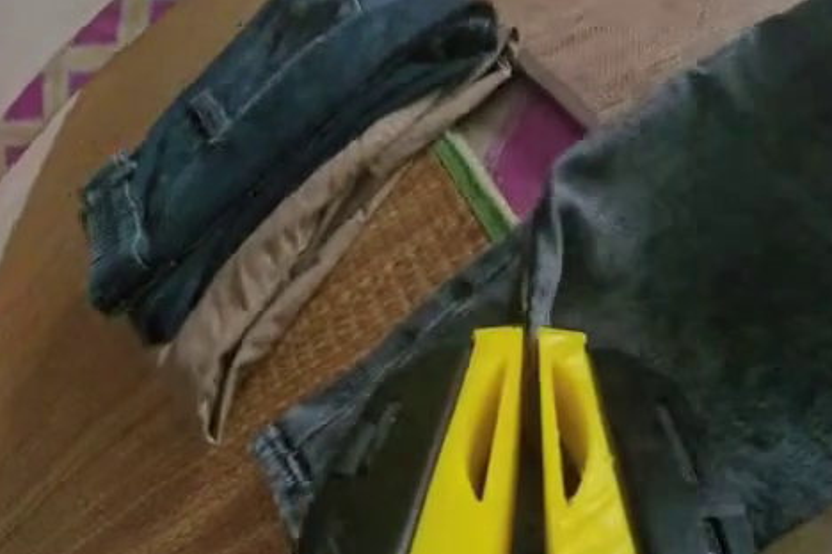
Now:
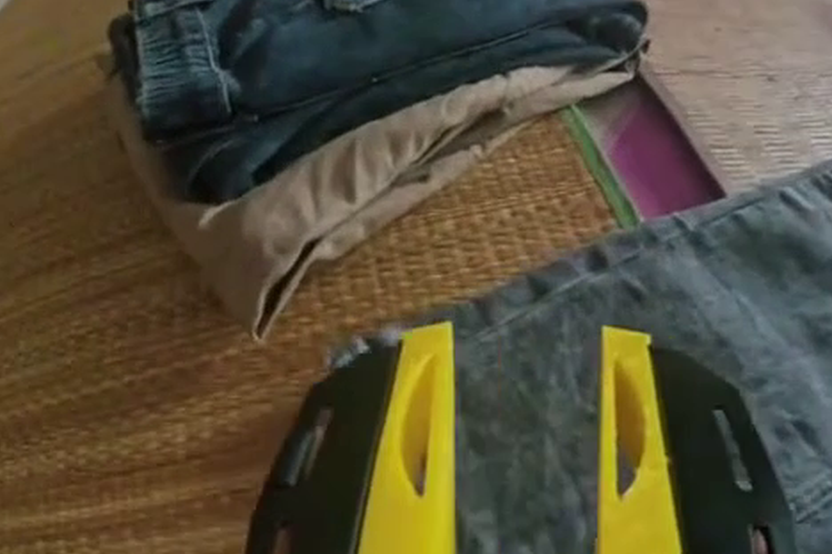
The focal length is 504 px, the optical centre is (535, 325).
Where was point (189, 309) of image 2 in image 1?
[178, 428]
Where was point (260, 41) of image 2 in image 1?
[162, 198]
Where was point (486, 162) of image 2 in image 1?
[371, 223]
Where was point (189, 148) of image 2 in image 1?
[137, 305]
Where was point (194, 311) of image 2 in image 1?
[181, 429]
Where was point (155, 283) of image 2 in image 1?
[157, 411]
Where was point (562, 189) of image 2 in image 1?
[437, 223]
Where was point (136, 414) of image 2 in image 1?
[159, 517]
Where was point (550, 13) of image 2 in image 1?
[387, 57]
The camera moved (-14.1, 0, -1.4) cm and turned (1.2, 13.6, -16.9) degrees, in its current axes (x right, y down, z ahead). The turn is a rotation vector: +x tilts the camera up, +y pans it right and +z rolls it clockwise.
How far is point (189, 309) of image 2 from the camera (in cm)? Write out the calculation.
Same point in image 1: (178, 428)
Lens distortion: too large to triangulate
Depth ≈ 26.4 cm
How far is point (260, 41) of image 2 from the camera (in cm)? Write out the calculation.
Same point in image 1: (162, 198)
Lens distortion: too large to triangulate
Depth ≈ 27.3 cm
